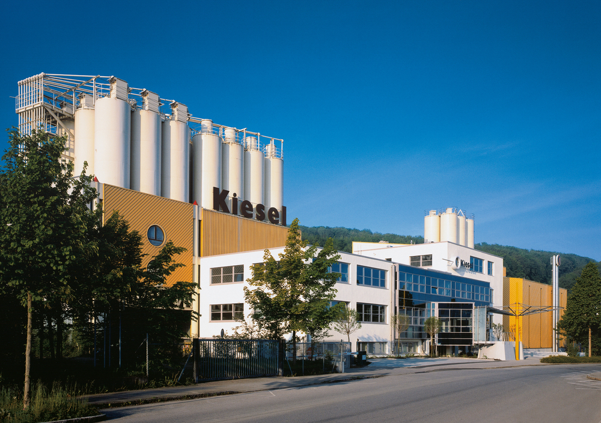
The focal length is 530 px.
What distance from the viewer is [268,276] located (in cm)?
2662

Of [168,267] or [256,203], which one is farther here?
[256,203]

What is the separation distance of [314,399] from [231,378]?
702 cm

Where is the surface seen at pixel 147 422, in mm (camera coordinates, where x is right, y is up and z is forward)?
(-3538, -4880, 12289)

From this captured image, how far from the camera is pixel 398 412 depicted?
537 inches

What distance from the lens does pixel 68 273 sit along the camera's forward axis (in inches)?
522

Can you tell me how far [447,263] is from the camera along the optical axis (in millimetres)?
61281

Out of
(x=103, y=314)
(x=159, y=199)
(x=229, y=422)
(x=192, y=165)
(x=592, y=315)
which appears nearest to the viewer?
(x=229, y=422)

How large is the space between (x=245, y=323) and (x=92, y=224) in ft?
40.2

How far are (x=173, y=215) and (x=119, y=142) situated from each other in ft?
38.9

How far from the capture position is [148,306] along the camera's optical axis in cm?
2102

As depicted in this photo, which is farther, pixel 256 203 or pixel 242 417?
pixel 256 203

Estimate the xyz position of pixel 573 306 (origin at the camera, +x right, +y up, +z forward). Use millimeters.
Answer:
(27850, -9703, 54281)

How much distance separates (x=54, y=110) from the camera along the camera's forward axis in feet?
183

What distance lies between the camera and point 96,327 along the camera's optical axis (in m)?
20.8

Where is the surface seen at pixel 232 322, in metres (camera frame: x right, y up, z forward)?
(-5.50, -9.05, 43.25)

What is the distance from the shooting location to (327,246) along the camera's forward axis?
28.0 metres

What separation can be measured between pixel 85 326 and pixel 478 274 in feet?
183

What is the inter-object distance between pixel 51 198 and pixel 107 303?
8.39 m

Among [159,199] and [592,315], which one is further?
[592,315]

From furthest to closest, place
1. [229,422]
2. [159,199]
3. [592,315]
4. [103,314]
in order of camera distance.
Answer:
[592,315], [159,199], [103,314], [229,422]

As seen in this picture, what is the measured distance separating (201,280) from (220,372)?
83.1ft

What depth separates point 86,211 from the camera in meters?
15.6
